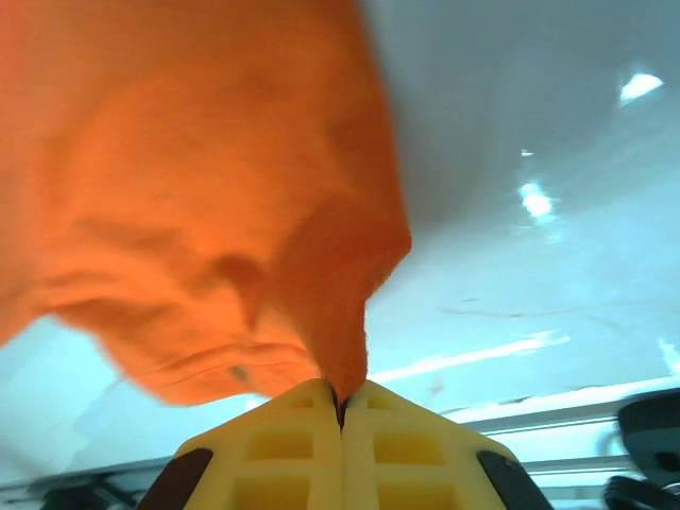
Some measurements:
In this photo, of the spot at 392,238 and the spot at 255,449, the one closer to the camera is the spot at 255,449.
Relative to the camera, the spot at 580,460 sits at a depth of 0.151 meters.
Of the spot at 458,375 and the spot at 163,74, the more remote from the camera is the spot at 458,375.
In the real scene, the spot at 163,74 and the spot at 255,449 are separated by 0.086 meters, point to point.
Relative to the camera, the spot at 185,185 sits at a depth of 0.117 meters.
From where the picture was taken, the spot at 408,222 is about 0.107 meters away.
